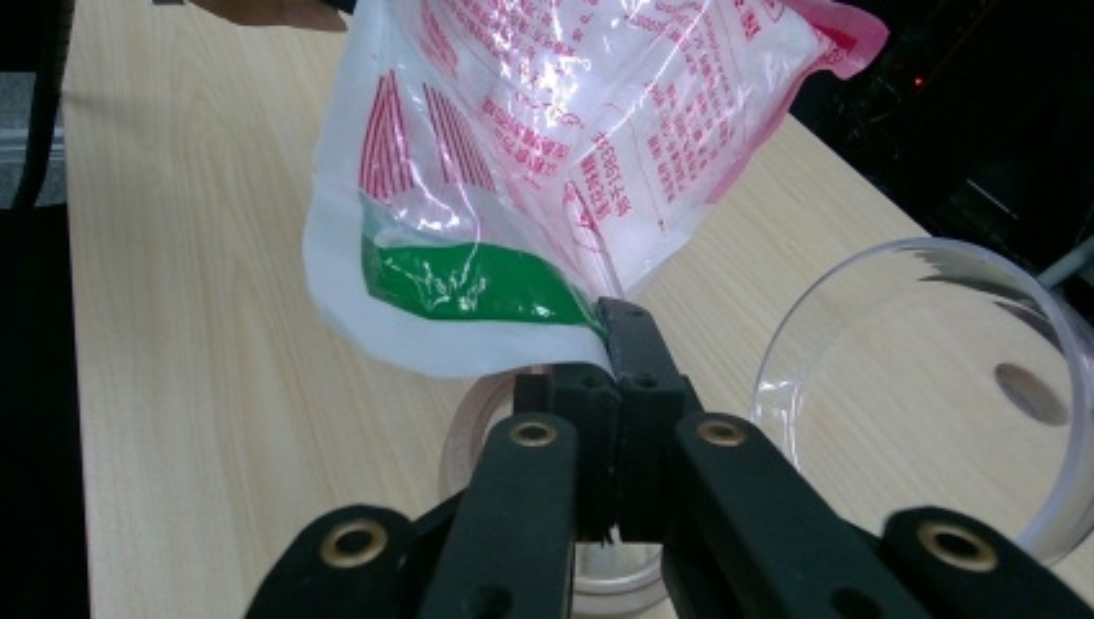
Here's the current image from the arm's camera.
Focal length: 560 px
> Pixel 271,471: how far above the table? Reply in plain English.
It's 0.0 cm up.
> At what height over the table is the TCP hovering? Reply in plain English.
The drop is 15.1 cm.
